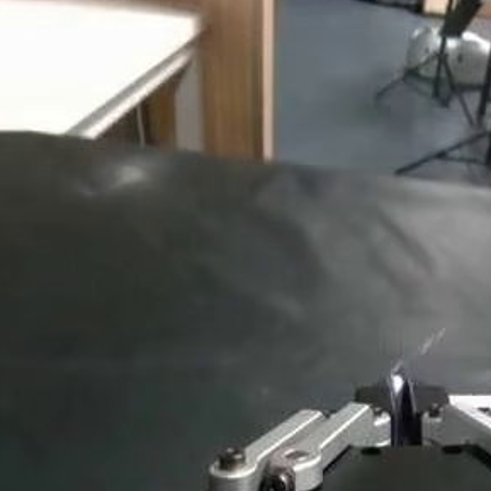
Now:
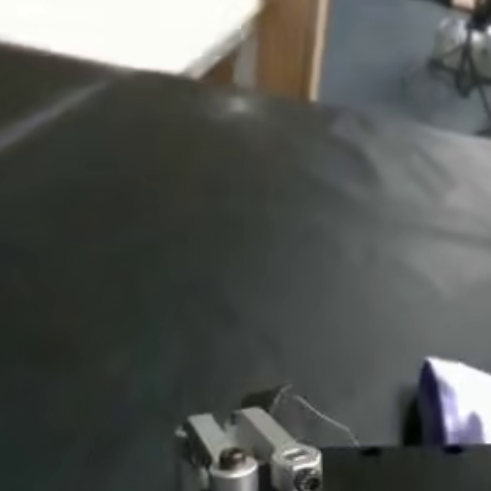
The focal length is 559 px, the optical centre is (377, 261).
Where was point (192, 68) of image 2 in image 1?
[90, 121]
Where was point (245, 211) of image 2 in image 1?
[103, 367]
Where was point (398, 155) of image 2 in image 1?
[352, 228]
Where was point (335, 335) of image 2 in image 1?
out of view
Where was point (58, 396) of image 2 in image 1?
out of view
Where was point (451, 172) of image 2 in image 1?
[427, 247]
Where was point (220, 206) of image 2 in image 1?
[61, 363]
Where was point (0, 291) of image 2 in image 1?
out of view
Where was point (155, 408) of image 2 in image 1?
out of view
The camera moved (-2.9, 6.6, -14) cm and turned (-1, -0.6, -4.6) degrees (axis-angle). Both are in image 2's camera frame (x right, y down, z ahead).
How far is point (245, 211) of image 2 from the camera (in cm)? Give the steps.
In image 1: (103, 367)
Lens distortion: small
Without the rotation = (103, 367) rotated by (1, 0.6, 4.6) degrees = (104, 335)
Parallax in x = 104 − 245 = -141 px
Pixels from centre = 104 − 377 = -273 px
Depth = (focal length × move right − pixels from centre × move ahead) ÷ parallax = (559 × (-2.9) − (-273) × (-14)) ÷ (-141) = (-1621.1 − 3822) ÷ (-141) = -5443.1 ÷ (-141) = 38.6 cm
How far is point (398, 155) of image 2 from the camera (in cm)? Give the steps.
In image 1: (352, 228)
Lens distortion: small
Without the rotation = (352, 228) rotated by (1, 0.6, 4.6) degrees = (361, 217)
Parallax in y = 217 − 155 = 62 px
Pixels from centre = 217 − 261 = -44 px
Depth = (focal length × move down − pixels from centre × move ahead) ÷ parallax = (559 × 6.6 − (-44) × (-14)) ÷ 62 = (3689.4 − 616) ÷ 62 = 3073.4 ÷ 62 = 49.6 cm
